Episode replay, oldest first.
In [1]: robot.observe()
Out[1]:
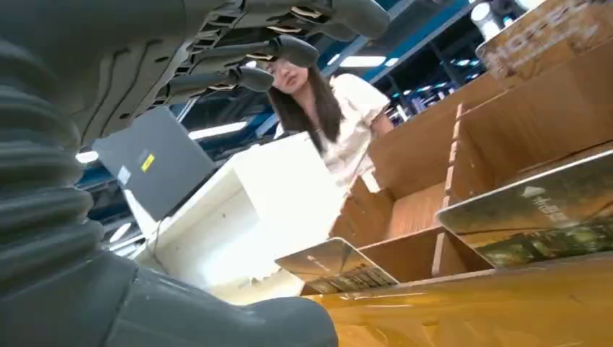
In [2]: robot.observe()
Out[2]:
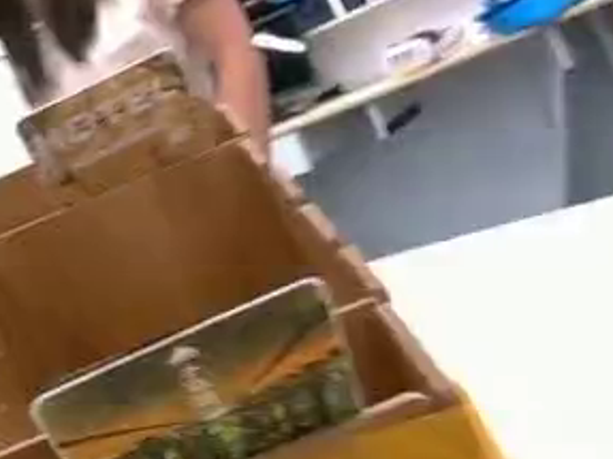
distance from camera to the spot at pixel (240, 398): 16.6 cm
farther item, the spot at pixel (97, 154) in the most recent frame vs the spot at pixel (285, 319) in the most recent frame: The spot at pixel (97, 154) in the most recent frame
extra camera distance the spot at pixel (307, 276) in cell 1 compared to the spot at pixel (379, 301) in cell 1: 2.4 cm
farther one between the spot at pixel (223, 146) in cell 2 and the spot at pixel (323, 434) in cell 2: The spot at pixel (223, 146) in cell 2
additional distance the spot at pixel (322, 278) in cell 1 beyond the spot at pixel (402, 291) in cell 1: 2.8 cm
